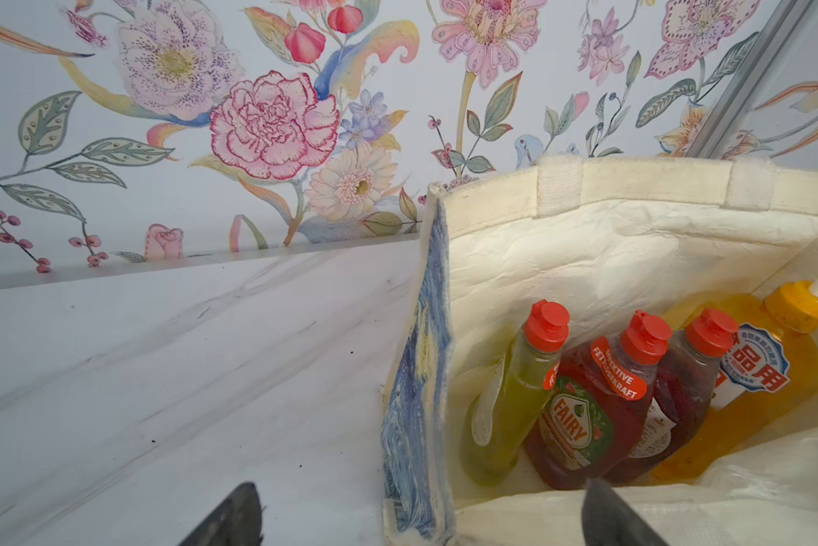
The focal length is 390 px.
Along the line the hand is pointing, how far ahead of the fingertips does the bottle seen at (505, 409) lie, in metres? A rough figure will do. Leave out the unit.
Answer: 0.17
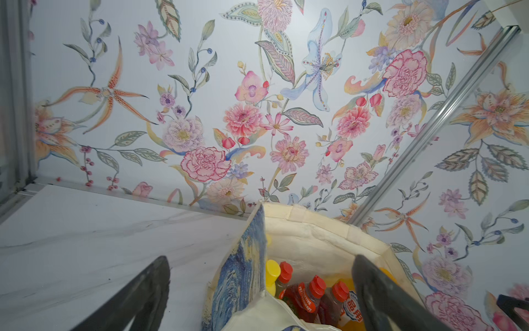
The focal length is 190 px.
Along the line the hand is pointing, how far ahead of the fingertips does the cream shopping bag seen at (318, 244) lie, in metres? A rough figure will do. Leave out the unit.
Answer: 0.24
